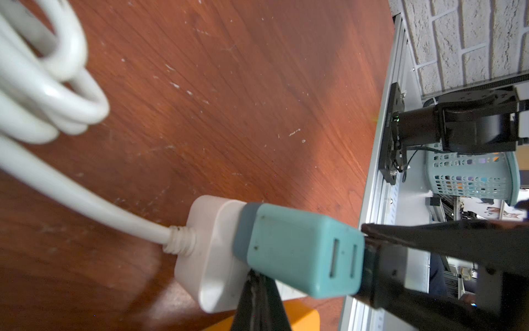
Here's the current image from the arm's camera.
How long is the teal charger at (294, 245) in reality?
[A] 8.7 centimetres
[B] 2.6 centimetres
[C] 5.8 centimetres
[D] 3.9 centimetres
C

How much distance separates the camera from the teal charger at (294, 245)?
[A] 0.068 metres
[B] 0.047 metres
A

